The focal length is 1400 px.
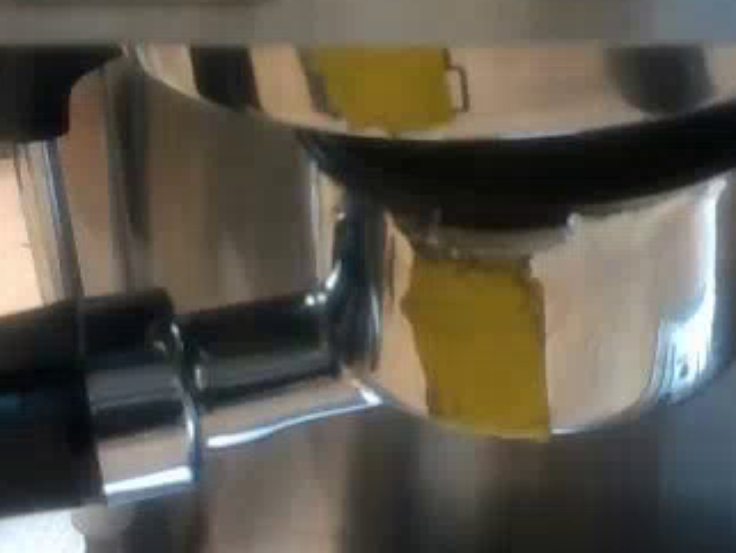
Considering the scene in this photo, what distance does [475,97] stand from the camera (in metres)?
0.12

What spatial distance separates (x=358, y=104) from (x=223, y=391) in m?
0.07

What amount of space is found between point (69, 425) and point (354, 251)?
4.2 cm

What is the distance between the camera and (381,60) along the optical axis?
124 millimetres

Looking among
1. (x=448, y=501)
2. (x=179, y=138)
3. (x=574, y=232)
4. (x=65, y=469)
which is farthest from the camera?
(x=448, y=501)

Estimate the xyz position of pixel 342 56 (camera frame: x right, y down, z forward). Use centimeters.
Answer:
(-0.2, -2.0, 12.4)

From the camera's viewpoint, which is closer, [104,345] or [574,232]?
[574,232]

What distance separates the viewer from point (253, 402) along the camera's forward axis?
0.615ft

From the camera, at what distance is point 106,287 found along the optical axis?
25.7 centimetres

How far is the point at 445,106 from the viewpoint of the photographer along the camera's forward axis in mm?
126

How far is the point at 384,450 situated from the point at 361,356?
90mm

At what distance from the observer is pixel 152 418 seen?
7.11 inches

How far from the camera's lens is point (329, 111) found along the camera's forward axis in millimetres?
128

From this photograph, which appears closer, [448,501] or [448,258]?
[448,258]

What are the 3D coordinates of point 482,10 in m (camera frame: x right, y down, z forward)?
(0.008, -0.019, 0.102)

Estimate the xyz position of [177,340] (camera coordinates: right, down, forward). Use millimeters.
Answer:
(-25, 8, 186)

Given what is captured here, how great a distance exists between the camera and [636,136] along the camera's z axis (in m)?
0.15

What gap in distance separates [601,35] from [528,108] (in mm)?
25

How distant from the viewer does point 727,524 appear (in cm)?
25.8

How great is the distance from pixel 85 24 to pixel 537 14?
0.04 meters

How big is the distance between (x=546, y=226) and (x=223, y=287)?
112 mm

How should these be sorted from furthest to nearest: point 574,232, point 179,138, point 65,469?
point 179,138 > point 65,469 > point 574,232
